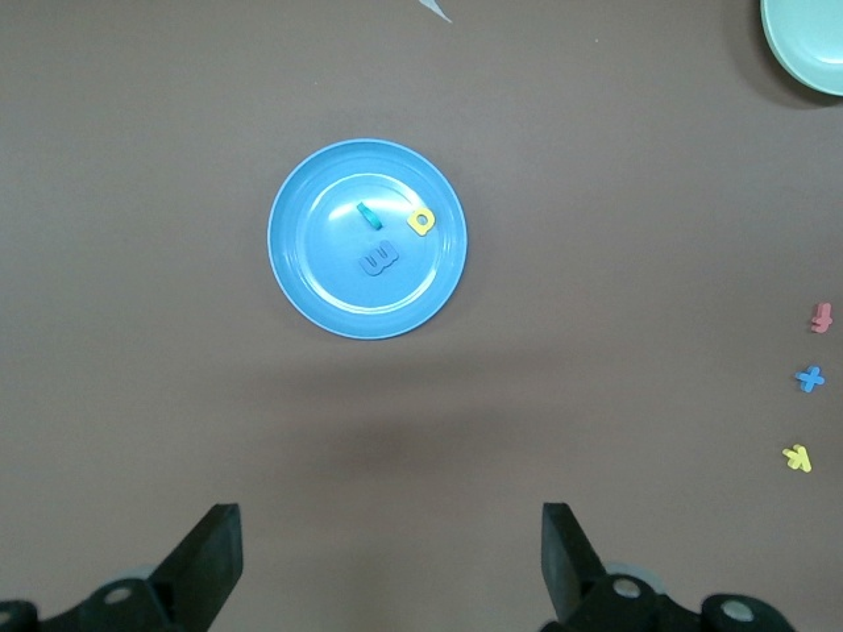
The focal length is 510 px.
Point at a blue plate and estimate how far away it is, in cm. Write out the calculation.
Location: (366, 236)
Endpoints: (296, 168), (438, 309)
Apparent size = √((438 - 296)² + (309 - 168)²) = 200 px
Physical size ≈ 19.7 cm
Depth = focal length · physical size / apparent size = 510 · 19.7 / 200 = 50.2 cm
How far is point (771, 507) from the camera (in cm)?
59.2
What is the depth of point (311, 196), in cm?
51.2
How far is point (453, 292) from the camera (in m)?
0.541
